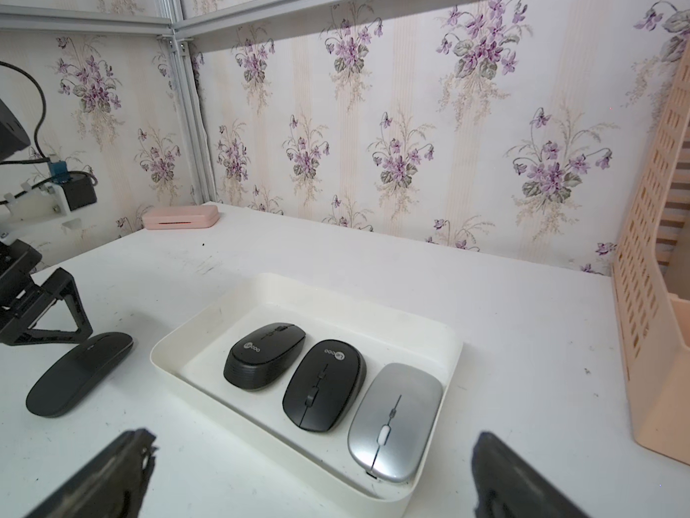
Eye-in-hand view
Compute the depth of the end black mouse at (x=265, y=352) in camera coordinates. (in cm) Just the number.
34.5

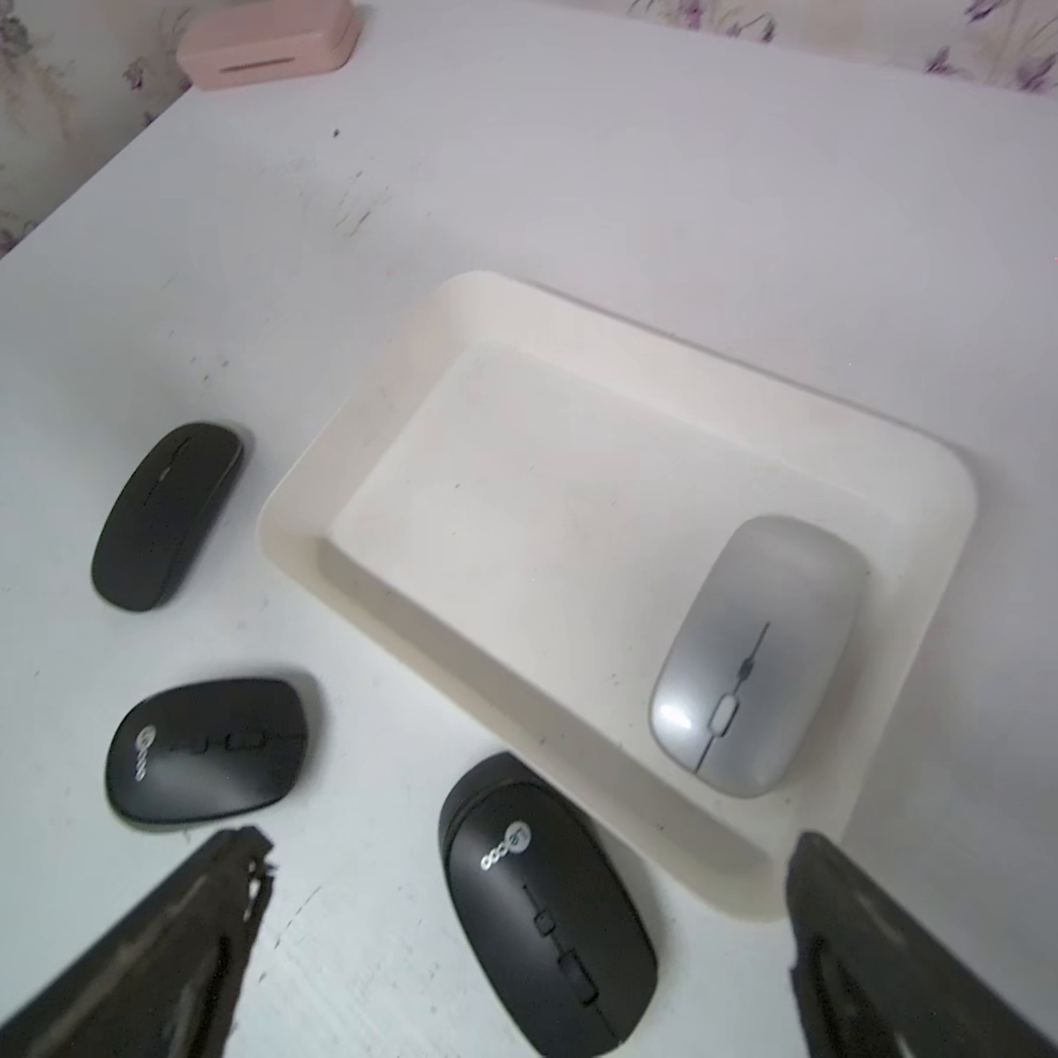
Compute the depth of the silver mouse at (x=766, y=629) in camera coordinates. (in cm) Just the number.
24.3

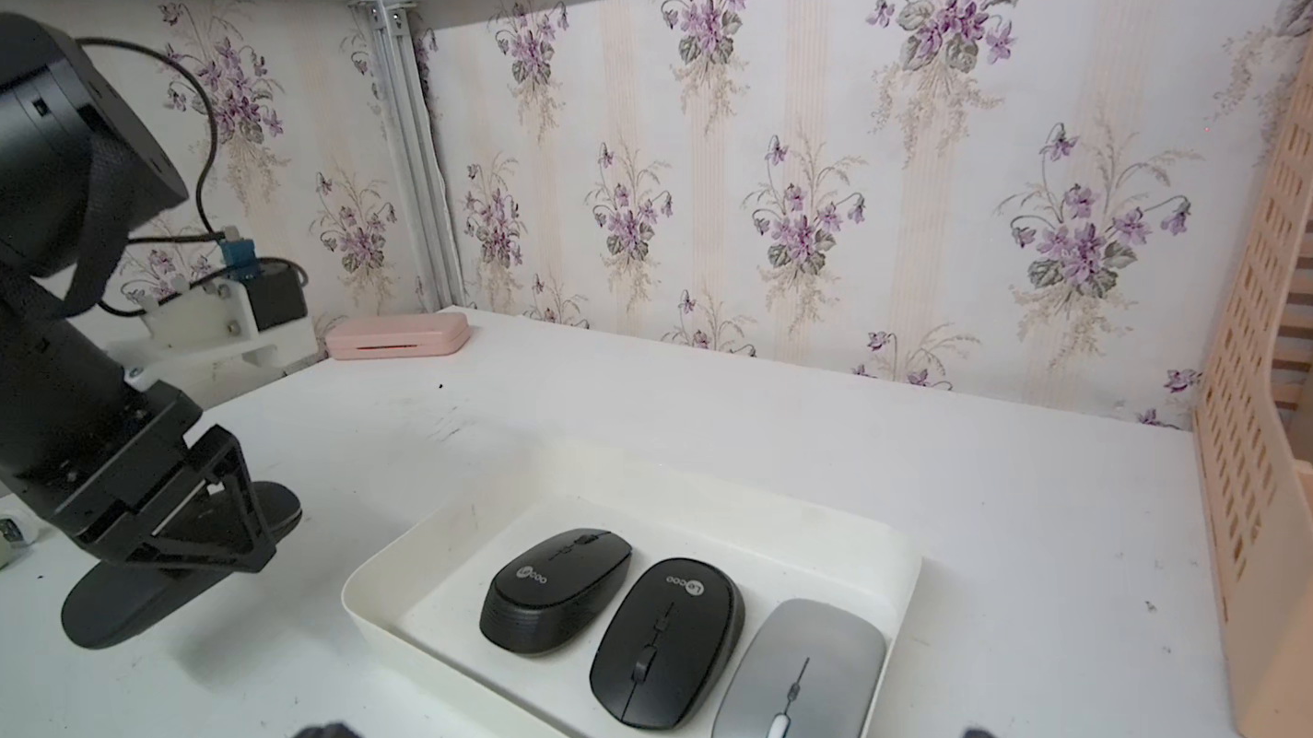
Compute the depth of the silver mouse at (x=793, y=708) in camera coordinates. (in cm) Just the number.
27.1

